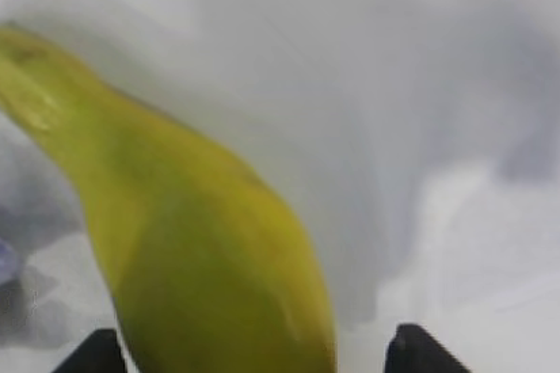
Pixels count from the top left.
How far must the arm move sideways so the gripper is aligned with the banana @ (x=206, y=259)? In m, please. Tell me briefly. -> Roughly 0.007 meters left.
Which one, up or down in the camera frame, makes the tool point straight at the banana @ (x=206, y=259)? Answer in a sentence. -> It has to go up to point at the banana @ (x=206, y=259).
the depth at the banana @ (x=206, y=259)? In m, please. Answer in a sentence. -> The banana @ (x=206, y=259) sits about 0.100 meters away.
